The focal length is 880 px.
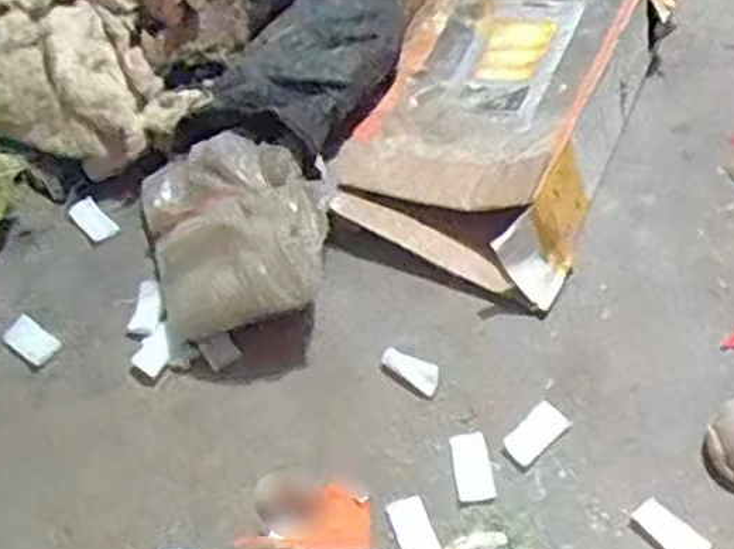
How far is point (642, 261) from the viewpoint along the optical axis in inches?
40.63

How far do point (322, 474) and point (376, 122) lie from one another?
1.539 ft

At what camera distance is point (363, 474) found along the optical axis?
91.1 cm

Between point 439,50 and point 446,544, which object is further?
point 439,50

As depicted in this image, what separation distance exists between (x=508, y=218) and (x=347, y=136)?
0.856 feet

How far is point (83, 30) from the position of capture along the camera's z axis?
110.2cm

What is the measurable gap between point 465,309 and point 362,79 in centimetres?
34.4

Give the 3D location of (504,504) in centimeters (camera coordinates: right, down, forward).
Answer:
(13.6, 22.8, 88.2)

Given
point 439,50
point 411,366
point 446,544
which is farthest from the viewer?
point 439,50

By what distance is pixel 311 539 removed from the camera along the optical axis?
0.872m

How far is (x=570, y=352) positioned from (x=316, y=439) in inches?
11.57

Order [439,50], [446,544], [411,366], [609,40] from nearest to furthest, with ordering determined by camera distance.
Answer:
[446,544]
[411,366]
[609,40]
[439,50]

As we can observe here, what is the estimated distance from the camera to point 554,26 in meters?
1.172

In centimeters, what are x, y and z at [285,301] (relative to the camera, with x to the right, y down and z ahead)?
(-8.7, 2.9, 94.3)

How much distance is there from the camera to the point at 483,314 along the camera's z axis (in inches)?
40.00

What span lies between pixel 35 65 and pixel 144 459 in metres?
0.514

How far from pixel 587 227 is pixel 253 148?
40.9 centimetres

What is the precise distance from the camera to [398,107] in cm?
116.6

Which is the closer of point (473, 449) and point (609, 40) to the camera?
point (473, 449)

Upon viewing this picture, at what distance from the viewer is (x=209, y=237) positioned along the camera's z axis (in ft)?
3.163

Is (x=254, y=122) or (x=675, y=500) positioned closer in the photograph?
(x=675, y=500)

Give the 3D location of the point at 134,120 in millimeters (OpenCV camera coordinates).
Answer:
(-290, -192, 1092)

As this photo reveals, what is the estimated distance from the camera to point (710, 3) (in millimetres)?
1312
